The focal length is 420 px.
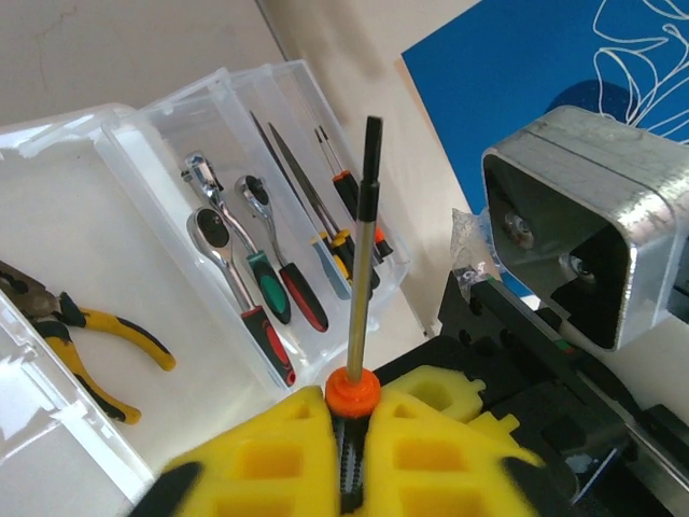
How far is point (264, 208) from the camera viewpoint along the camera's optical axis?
35.3cm

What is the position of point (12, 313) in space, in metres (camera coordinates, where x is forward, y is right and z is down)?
(0.214, -0.170, 0.029)

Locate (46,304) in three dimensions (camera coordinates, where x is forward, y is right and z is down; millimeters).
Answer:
(279, -199, 31)

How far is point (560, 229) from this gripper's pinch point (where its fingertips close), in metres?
0.063

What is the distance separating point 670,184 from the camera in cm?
7.7

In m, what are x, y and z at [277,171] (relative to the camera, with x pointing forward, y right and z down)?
(0.352, -0.056, -0.071)

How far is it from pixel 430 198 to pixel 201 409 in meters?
0.475

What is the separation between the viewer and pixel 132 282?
1.101ft

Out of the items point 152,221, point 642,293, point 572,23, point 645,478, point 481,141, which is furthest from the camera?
point 481,141

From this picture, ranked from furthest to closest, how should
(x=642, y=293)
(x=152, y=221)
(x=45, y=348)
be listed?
1. (x=152, y=221)
2. (x=45, y=348)
3. (x=642, y=293)

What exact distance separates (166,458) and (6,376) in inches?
5.24

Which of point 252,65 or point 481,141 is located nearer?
point 252,65

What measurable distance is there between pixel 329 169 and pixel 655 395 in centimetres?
32.5

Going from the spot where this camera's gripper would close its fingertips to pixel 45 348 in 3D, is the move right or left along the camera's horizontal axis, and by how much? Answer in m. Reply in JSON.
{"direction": "left", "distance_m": 0.159}

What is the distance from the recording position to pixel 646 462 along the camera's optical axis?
108mm

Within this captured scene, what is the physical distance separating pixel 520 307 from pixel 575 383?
1.23 inches

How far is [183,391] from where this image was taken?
0.342 meters

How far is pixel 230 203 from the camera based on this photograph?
340 millimetres

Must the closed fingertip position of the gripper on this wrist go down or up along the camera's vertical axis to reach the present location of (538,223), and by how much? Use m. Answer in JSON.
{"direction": "up", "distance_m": 0.043}

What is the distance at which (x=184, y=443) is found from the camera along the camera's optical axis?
33.1 cm

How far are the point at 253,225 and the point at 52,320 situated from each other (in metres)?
0.155

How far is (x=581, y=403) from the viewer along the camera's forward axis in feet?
0.356

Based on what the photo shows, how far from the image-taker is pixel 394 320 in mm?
626

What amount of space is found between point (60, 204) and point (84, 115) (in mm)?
79

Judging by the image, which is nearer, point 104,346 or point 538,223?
point 538,223

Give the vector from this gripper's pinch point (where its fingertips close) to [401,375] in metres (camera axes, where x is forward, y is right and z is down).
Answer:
(0.030, 0.015, -0.001)

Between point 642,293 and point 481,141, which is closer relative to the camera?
point 642,293
